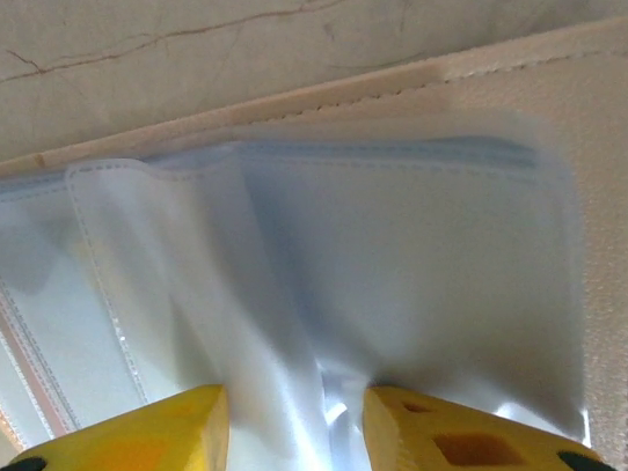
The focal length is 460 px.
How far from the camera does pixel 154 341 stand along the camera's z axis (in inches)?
3.69

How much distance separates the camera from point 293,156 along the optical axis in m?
0.074

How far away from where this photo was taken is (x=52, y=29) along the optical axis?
3.08 inches

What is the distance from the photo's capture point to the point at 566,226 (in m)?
0.067

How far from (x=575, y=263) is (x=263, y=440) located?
6.9 cm

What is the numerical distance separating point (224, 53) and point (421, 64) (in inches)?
1.21

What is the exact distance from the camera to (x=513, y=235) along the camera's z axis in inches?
2.68

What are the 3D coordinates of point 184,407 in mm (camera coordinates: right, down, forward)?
(-23, 30, 79)

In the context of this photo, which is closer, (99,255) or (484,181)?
(484,181)

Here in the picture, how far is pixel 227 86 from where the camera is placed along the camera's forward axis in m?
0.074

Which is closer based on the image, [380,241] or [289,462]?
[380,241]

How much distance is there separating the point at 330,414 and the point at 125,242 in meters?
0.053

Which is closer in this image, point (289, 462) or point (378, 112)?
point (378, 112)

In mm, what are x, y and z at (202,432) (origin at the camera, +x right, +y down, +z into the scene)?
(-18, 31, 71)

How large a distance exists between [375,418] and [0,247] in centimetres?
8.6

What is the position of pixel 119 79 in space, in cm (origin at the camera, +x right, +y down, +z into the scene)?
(-3.5, -2.8, 7.9)

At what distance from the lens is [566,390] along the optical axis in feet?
0.253

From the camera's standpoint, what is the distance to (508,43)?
0.203ft

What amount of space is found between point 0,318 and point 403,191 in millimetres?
101

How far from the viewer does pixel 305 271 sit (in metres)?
0.080

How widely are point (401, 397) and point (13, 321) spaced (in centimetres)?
9.1
